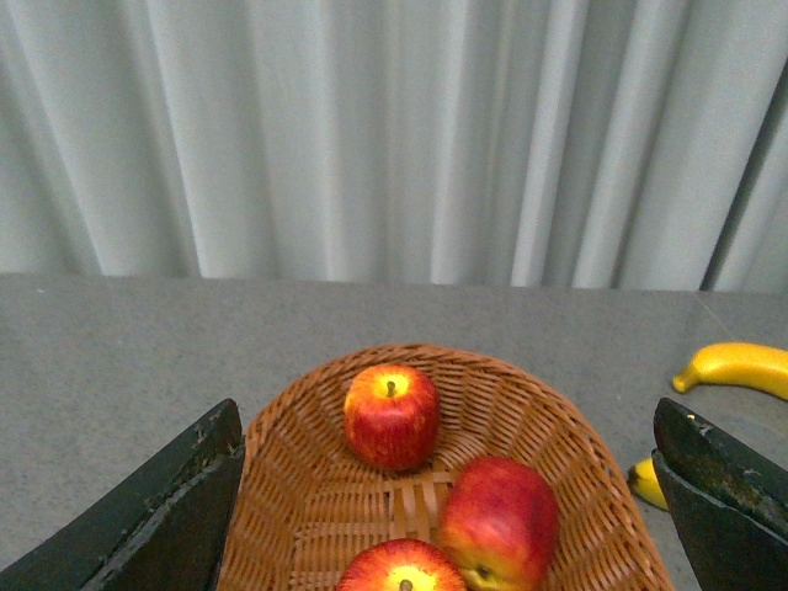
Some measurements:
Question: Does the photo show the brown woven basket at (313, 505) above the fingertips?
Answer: No

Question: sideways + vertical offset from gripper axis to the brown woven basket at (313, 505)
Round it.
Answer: Left 0.06 m, then down 0.22 m

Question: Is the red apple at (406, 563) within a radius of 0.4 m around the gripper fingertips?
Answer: Yes

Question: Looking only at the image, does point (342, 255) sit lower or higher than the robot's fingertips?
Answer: Higher

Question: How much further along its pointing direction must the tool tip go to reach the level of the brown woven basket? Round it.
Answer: 0.15 m

